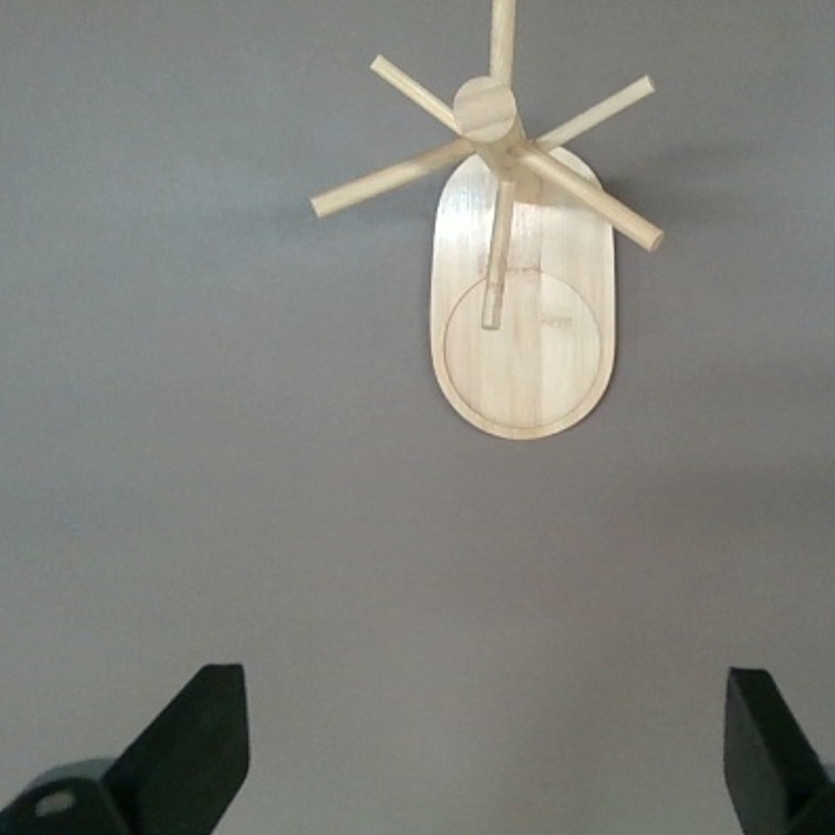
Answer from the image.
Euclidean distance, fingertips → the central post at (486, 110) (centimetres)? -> Looks like 23.3 cm.
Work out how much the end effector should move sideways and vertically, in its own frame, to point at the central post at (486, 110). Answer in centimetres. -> It's 0.9 cm left and 16.4 cm up.
